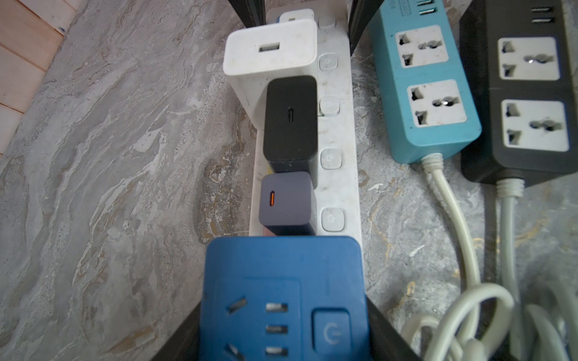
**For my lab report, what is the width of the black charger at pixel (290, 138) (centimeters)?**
2.9 cm

